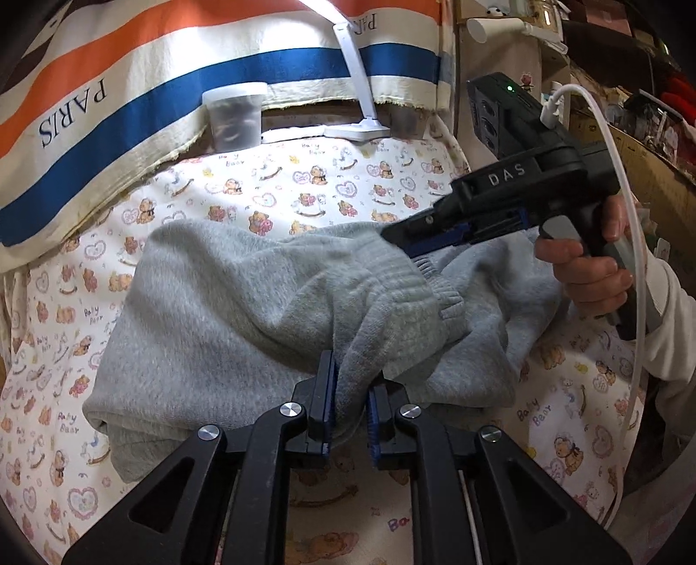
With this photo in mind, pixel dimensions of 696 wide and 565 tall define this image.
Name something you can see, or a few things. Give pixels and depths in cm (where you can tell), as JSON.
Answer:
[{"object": "clear lidded tub", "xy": [235, 115]}, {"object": "white cable", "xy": [639, 275]}, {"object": "teddy-bear print sheet", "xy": [269, 191], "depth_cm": 36.9}, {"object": "ribbed cuff", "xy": [417, 287], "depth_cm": 12.7}]

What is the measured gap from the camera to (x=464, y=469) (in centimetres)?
6.2

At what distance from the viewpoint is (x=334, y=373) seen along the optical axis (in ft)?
0.351

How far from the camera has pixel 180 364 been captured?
12.2cm

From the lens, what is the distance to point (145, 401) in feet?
0.330

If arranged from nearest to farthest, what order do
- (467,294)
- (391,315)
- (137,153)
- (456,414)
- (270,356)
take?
(391,315) < (270,356) < (456,414) < (467,294) < (137,153)

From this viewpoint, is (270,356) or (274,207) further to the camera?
(274,207)

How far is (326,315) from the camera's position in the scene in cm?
13.1

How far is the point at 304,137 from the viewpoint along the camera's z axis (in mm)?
428

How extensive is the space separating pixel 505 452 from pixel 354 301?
9.0 centimetres

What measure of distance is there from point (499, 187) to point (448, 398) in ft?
0.393

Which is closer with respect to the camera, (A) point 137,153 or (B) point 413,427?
(B) point 413,427

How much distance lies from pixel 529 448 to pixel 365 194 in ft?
1.361

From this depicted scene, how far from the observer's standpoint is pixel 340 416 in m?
0.098

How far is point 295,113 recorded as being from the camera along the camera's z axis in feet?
1.484

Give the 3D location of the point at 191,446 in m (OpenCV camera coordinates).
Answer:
(-0.045, 0.046, 0.058)

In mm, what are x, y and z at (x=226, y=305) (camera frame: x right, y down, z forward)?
(-71, 9, 144)

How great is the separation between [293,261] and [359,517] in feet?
0.526
